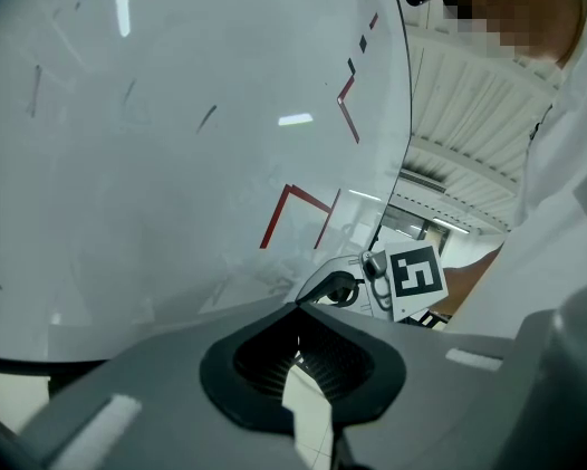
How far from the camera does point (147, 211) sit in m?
0.092

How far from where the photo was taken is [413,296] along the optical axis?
6.06 inches

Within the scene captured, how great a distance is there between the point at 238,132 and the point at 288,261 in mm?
194

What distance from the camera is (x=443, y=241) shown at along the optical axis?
394.4 cm

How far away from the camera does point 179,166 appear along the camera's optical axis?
0.316 ft

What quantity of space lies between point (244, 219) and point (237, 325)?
6.52 inches

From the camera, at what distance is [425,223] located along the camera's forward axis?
4191 mm

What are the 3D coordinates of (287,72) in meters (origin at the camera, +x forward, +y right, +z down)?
(0.116, -0.007, -0.150)

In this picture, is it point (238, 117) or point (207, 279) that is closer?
point (238, 117)

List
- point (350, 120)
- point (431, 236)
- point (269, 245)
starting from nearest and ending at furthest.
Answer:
point (269, 245)
point (350, 120)
point (431, 236)

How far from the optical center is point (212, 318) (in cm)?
18.1

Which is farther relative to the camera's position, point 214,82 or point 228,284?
point 228,284

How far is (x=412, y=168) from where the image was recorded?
277.1 cm

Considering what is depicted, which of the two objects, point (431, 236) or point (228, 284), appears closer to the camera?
point (228, 284)

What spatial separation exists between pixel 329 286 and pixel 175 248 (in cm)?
20.5

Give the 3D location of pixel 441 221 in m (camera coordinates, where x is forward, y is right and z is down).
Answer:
(3.723, 4.075, -0.312)

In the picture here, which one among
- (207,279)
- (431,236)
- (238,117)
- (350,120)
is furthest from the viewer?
(431,236)

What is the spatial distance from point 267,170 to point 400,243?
0.576 ft

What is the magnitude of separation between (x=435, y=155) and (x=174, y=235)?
3.145 m

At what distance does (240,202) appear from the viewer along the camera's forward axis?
14.9 centimetres

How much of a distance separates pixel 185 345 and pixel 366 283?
239mm

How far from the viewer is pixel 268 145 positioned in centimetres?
14.4

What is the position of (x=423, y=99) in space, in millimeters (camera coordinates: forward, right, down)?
(1298, 1516, -1555)
